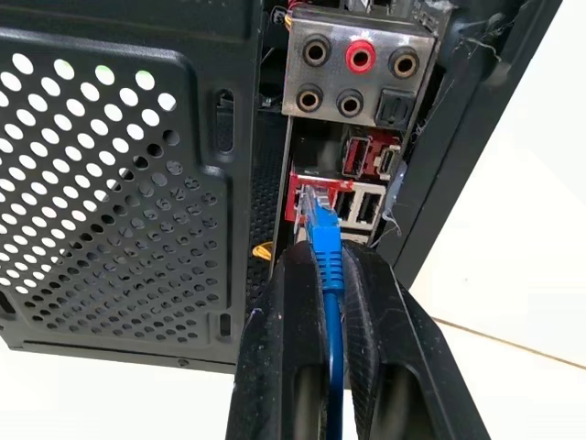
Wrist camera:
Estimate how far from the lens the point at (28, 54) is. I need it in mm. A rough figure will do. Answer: 100 millimeters
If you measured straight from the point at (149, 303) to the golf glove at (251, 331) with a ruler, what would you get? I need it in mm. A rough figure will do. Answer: Golf glove not visible
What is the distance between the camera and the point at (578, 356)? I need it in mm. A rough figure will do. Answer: 232 millimeters
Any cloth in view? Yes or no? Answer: No
